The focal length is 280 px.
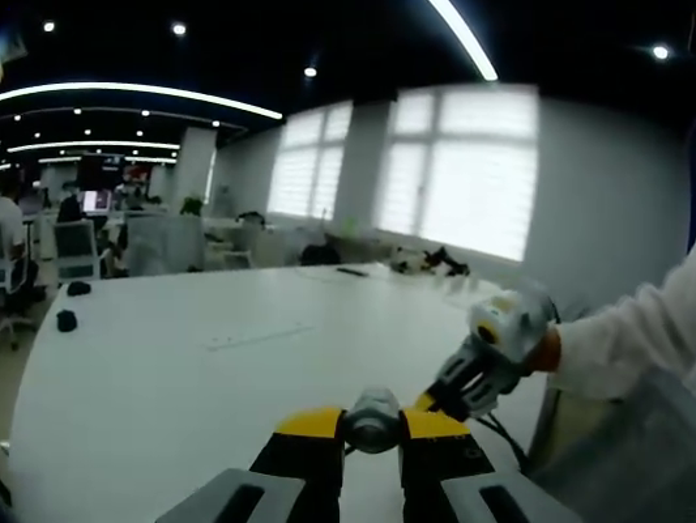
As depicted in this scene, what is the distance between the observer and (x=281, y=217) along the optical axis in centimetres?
426.1

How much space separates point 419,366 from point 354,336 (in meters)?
0.19

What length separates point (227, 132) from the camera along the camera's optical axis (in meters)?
5.19

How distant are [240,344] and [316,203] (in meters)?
3.33

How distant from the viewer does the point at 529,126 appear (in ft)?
6.29

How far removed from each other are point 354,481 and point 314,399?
173 millimetres

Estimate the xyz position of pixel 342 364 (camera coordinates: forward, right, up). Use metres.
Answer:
(0.539, -0.013, -0.209)

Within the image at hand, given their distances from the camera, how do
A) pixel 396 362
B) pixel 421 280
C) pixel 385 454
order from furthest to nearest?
pixel 421 280 > pixel 396 362 > pixel 385 454

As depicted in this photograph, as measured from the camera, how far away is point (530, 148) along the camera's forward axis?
193.8 cm

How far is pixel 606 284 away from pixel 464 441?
8.230 ft

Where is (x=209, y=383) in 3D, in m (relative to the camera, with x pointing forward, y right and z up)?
(0.393, -0.239, -0.200)

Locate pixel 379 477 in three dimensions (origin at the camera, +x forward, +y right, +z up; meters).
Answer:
(0.261, 0.033, -0.264)

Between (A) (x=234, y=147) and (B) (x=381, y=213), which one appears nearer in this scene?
(B) (x=381, y=213)

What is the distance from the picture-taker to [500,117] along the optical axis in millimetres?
2094

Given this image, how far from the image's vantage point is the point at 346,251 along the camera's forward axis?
2.81m

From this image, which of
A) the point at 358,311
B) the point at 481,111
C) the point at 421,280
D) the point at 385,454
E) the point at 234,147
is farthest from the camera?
the point at 234,147

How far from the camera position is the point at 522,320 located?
0.21 metres

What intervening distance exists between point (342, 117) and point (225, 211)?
3527mm

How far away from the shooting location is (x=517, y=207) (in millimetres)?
2071

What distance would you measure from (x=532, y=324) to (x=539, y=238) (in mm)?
2266

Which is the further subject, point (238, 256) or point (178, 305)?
point (238, 256)

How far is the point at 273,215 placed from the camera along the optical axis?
14.518ft
